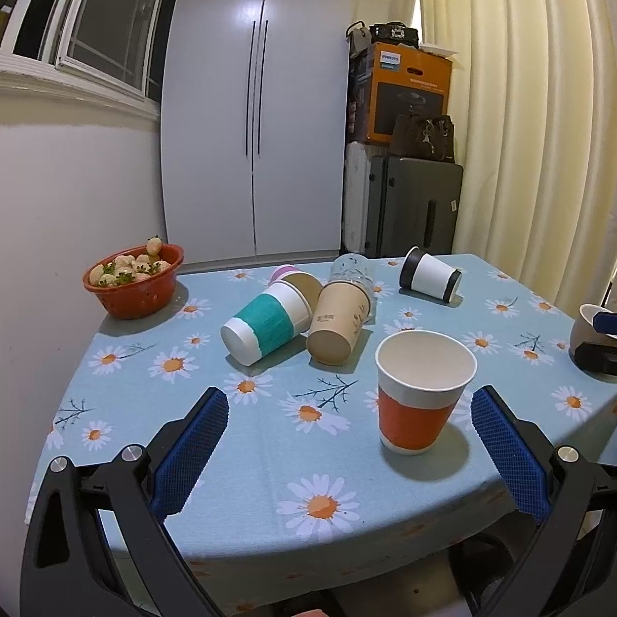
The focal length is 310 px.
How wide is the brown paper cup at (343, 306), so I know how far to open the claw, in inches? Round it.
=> The brown paper cup at (343, 306): about 2 in.
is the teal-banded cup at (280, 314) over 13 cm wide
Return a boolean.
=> false
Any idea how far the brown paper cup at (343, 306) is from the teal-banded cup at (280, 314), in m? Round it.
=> roughly 0.07 m
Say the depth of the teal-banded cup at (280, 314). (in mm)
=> Estimated at 330 mm.
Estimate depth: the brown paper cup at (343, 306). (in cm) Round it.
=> Approximately 35 cm.
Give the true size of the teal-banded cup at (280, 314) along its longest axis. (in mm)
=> I make the teal-banded cup at (280, 314) about 106 mm.
